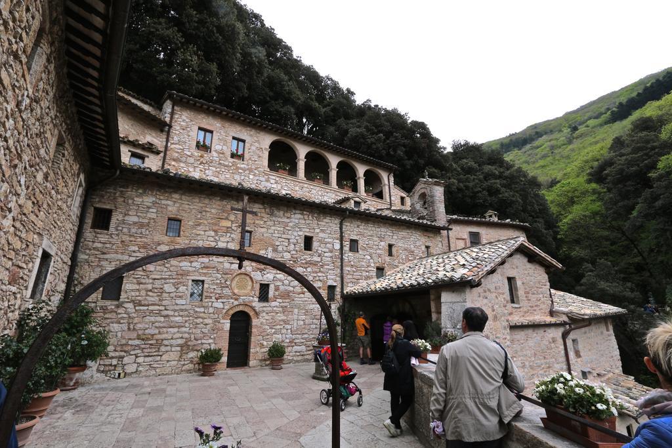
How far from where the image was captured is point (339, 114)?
28297 mm

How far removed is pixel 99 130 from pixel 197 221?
13.2 ft

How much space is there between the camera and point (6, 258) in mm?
3811

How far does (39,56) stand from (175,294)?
6.74 m

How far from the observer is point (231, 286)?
9.65m

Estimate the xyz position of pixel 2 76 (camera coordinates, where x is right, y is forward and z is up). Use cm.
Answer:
(-327, 287, 145)

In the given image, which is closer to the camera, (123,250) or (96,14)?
(96,14)

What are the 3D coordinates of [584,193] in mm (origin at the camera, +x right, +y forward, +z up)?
(24009, 28266, 2918)

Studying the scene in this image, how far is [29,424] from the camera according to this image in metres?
3.70

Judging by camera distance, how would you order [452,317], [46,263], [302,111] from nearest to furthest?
[46,263] < [452,317] < [302,111]

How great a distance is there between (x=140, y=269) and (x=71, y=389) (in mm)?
3100

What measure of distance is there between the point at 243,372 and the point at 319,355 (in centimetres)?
329

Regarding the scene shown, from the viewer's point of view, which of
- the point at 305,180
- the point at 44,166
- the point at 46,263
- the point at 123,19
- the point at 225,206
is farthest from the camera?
the point at 305,180

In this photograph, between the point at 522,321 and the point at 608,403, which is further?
the point at 522,321

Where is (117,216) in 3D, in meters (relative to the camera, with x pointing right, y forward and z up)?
(-6.34, 8.50, 0.23)

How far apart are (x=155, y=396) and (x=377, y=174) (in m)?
19.1

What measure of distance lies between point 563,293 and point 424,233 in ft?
26.5

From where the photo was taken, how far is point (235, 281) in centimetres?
975

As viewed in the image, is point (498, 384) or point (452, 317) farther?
point (452, 317)

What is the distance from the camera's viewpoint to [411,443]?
4.06 meters

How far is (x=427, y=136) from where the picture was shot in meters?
26.4

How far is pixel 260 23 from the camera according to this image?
92.5 feet

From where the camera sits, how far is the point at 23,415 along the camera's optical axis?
4.13 metres
